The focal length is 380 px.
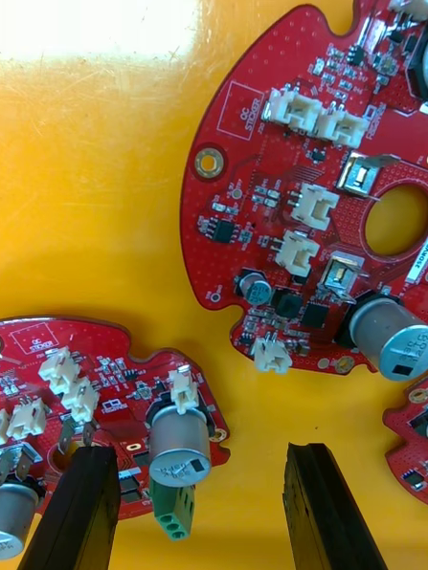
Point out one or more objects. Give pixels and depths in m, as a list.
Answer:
- larger board (310, 223): 0.080 m

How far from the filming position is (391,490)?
0.449 ft

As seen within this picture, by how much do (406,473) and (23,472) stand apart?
4.89 inches

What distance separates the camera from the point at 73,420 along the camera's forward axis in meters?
0.106

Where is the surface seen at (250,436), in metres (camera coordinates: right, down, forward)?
(0.012, 0.049, 0.122)

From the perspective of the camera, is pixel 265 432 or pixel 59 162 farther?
pixel 265 432

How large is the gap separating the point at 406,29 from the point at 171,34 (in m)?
0.048

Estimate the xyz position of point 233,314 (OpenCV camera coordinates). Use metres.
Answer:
(0.005, 0.008, 0.104)

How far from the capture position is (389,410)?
4.66 inches

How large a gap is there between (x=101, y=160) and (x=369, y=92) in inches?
2.38

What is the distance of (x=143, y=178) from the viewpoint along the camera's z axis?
0.293 ft

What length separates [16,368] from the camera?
95mm

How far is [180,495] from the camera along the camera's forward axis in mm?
115

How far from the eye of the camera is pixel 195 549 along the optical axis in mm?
144

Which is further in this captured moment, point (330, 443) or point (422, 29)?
point (330, 443)

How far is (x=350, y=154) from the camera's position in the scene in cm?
8.3

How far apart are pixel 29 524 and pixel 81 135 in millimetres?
114
